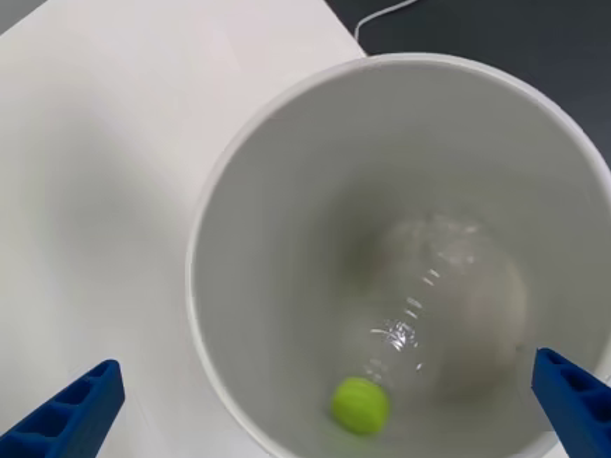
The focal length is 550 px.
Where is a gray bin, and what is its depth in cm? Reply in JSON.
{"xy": [280, 179], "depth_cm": 33.5}
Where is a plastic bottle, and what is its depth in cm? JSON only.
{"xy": [421, 297], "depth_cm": 46.4}
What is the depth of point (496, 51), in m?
1.336
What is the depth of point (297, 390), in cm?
33.4
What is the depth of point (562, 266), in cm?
32.6
